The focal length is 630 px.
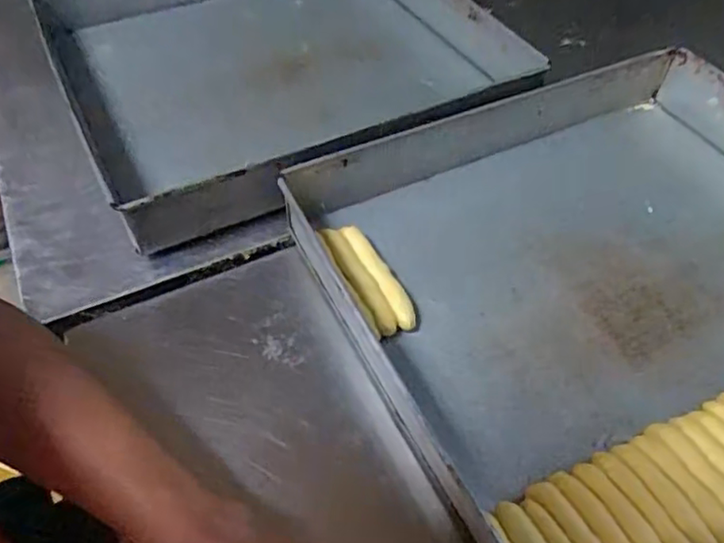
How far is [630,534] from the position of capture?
0.357 metres

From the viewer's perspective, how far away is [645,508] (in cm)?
36.3

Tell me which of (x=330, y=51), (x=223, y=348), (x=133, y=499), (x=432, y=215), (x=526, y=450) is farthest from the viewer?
(x=330, y=51)

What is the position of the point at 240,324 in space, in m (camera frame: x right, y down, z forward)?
(-0.090, 0.039, 0.467)

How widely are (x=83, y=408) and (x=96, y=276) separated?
0.615 feet

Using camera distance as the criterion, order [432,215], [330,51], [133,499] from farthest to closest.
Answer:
1. [330,51]
2. [432,215]
3. [133,499]

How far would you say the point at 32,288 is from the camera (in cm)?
51.4

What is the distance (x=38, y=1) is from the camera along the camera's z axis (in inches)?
27.88

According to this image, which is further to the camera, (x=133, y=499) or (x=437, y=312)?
(x=437, y=312)

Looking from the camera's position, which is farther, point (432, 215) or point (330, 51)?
point (330, 51)

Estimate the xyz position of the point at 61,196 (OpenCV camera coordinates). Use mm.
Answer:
(-276, -68, 582)

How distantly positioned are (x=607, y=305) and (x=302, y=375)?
238mm

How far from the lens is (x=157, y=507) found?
315 millimetres

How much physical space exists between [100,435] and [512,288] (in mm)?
308

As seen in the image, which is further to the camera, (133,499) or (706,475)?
(706,475)

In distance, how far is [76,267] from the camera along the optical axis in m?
0.529

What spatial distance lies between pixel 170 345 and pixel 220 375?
0.148ft

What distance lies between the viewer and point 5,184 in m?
0.595

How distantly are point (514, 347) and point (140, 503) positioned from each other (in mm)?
268

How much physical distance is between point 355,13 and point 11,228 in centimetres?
53.5

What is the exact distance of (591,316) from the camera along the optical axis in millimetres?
474

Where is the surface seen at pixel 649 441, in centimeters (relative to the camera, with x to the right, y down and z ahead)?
(17.9, 10.6, 38.9)

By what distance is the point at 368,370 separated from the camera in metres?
0.437
